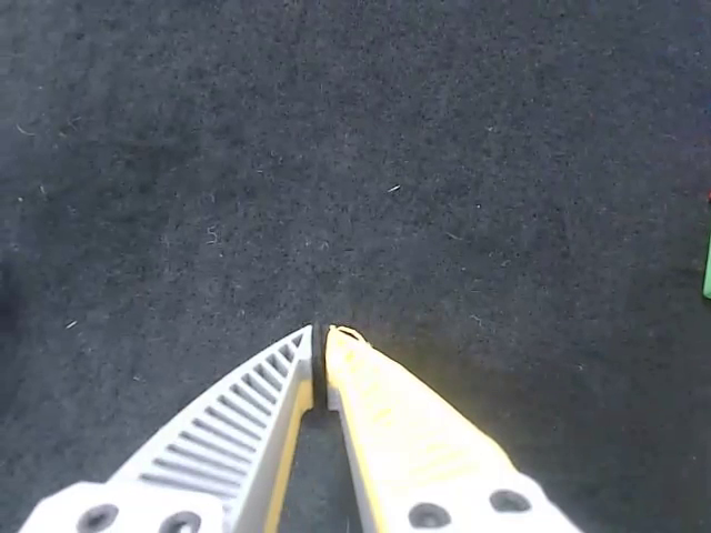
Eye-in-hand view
sensor-to-surface at [588, 112] distance (centimeters) = 18
the surface at [100, 40] camera depth (centimeters) = 20
depth to the surface at [600, 287] (centimeters) = 16
the surface at [530, 43] camera distance (centimeters) = 19
d(the surface at [100, 40], the surface at [573, 86]) (centimeters) = 18
